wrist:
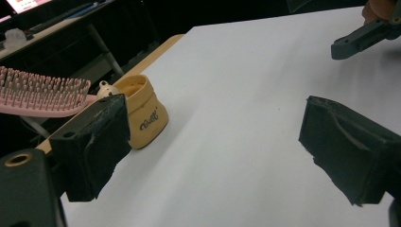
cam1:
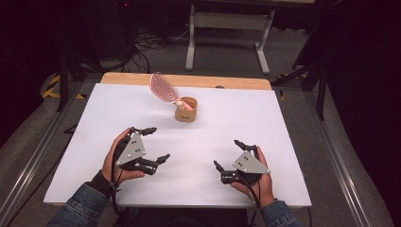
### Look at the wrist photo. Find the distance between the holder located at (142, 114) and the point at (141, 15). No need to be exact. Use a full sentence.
The actual distance between the holder located at (142, 114) and the point at (141, 15) is close to 240 centimeters.

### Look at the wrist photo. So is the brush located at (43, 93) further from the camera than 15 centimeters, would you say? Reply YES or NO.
YES

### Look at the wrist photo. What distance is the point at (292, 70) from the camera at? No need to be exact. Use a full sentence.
Relative to the camera, the point at (292, 70) sits at a depth of 32 centimeters.

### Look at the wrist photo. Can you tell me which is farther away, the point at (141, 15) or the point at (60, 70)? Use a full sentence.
Of the point at (141, 15) and the point at (60, 70), the more remote from the camera is the point at (141, 15).

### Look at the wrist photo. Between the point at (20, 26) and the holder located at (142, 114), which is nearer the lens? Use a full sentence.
From the camera's viewpoint, the closer of the holder located at (142, 114) and the point at (20, 26) is the holder located at (142, 114).

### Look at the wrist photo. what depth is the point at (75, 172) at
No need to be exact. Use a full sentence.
Relative to the camera, the point at (75, 172) sits at a depth of 7 centimeters.

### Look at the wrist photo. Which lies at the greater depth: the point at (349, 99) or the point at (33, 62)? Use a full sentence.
Between the point at (349, 99) and the point at (33, 62), the more distant from the lens is the point at (33, 62).

